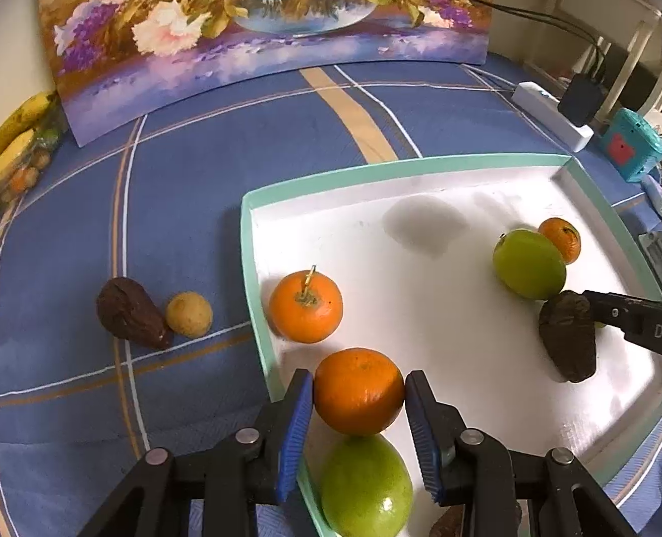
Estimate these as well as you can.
How far apart, point to point, are the blue plaid cloth seen at column 174, row 204 and the brown fruit seen at column 449, row 529, in centimetres? Answer: 26.0 cm
the depth at the blue plaid cloth seen at column 174, row 204, in centimetres? Answer: 20.7 cm
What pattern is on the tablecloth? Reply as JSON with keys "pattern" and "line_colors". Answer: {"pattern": "plaid", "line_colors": ["white", "tan"]}
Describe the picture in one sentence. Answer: A gripper holds an orange citrus fruit over a white tray with a green rim, with other fruit in the tray and on a blue tablecloth, while a second gripper reaches in from the right.
Figure out the depth difference between the surface at column 97, row 279 and the closer green mango seen at column 366, row 488
Measure in centimetres. Answer: 8.2 cm
